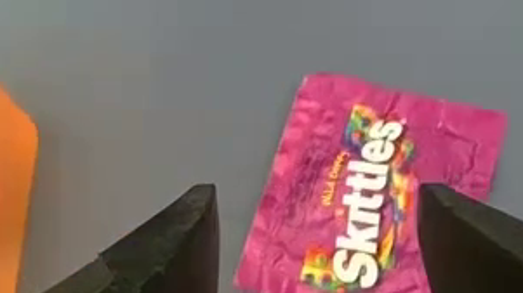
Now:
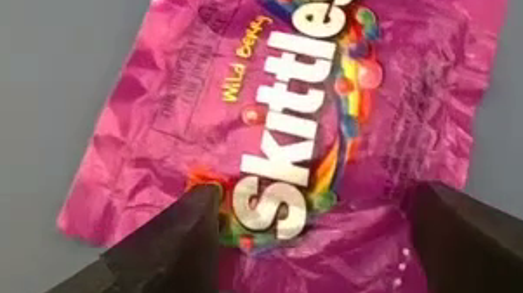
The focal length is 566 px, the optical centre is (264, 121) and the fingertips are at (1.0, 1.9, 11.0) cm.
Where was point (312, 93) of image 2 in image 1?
[376, 197]
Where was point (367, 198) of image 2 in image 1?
[413, 258]
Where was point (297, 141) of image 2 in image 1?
[368, 226]
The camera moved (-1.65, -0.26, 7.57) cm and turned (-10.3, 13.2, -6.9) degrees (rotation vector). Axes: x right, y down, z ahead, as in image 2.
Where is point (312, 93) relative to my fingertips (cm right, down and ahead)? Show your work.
In image 1: (376, 197)
Lens distortion: small
Without the rotation = (376, 197) rotated by (10.3, -13.2, 6.9) degrees = (240, 99)
Parallax in x = 240 - 312 = -72 px
Pixels from centre = 240 - 264 = -24 px
Depth = (focal length · move right - pixels from centre · move ahead) / parallax = (566 · (-1.65) - (-24) · 7.57) / (-72) = (-933.9 - (-181.68)) / (-72) = -752.22 / (-72) = 10.4 cm
Right of the camera = (x - centre x) · depth / focal length = (312 - 264) · 10.4 / 566 = 0.9 cm
Down from the camera = (y - centre y) · depth / focal length = (93 - 121) · 10.4 / 566 = -0.5 cm
Offset = (right, down, depth) - fingertips = (0.9, -0.5, 10.4) - (1.0, 1.9, 11.0) = (-0.1, -2.4, -0.6) cm
Would the fingertips close on that exact spot? no
